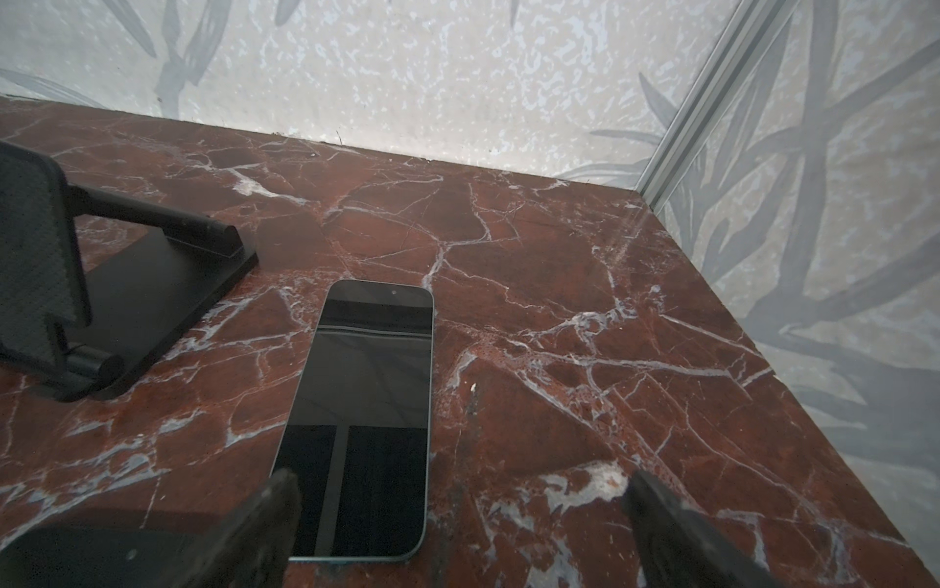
1. Hey, could you tell me where the phone sits relative to the gripper camera? Give me x, y, z in cm, with the axes defined as x right, y down, z forward.
[-5.0, 6.4, 16.7]
